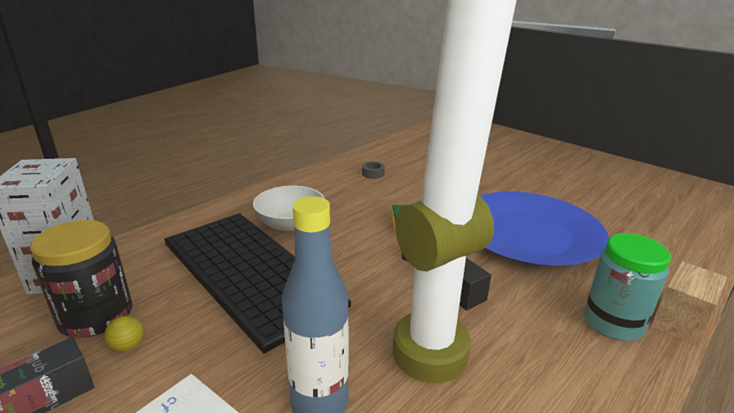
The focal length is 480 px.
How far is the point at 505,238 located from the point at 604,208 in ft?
0.802

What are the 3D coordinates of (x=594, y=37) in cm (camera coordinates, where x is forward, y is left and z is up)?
(106.9, -50.8, 37.8)

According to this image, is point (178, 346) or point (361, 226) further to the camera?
point (361, 226)

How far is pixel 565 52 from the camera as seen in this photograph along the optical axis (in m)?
1.118

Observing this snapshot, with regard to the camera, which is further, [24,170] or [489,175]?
[489,175]

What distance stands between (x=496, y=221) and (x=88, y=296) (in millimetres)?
616

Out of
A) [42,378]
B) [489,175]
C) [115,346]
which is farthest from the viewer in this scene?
[489,175]

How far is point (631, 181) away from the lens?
992mm

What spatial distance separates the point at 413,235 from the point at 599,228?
0.469 m

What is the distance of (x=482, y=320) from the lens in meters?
0.611

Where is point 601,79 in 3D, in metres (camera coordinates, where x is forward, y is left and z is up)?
(1.084, -0.532, 0.287)

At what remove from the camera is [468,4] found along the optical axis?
1.137 ft

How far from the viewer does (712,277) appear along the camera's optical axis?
592mm

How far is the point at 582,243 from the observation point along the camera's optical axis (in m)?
0.759

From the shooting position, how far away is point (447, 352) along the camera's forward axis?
1.686 ft

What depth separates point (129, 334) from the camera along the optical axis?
537mm

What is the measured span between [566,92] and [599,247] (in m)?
0.545
